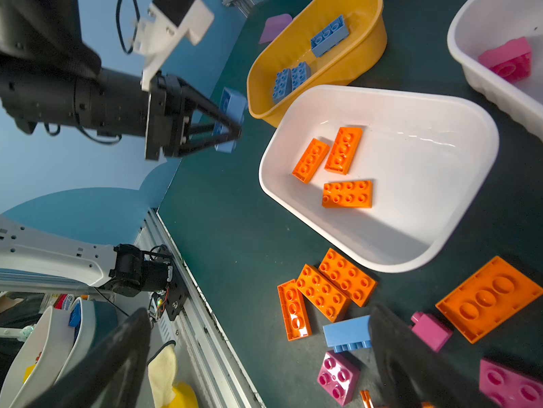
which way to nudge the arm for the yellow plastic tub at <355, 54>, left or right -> right
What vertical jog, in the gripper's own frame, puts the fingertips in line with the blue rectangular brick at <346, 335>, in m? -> down by 0.145
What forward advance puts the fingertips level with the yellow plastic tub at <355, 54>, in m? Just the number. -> 0.302
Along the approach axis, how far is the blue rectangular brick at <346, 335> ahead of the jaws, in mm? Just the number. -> 84
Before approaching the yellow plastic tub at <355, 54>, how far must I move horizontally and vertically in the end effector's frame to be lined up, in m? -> right by 0.146 / up by 0.100
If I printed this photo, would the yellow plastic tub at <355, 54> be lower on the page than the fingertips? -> no
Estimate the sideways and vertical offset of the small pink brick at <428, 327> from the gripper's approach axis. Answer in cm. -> right by 14.9 / down by 9.9
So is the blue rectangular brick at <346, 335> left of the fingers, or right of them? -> right
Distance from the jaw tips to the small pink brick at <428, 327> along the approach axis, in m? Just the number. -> 0.060
